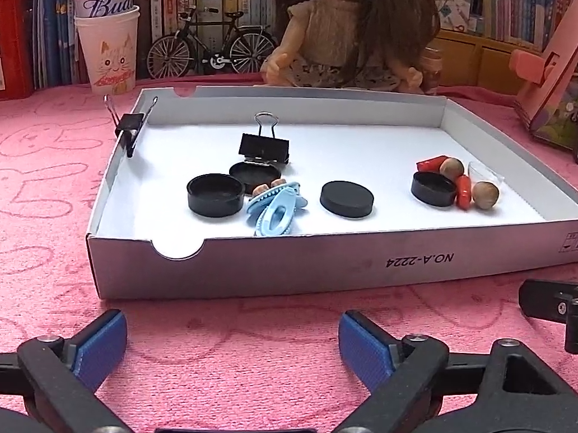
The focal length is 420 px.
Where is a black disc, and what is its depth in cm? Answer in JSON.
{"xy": [348, 199], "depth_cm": 24.5}
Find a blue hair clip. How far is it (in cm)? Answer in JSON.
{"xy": [273, 210], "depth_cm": 22.1}
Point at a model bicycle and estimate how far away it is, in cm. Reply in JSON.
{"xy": [180, 53], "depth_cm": 50.1}
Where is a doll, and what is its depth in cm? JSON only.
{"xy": [357, 18], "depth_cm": 41.1}
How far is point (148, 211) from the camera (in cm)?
23.7
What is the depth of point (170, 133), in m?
0.34
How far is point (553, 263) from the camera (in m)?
0.20
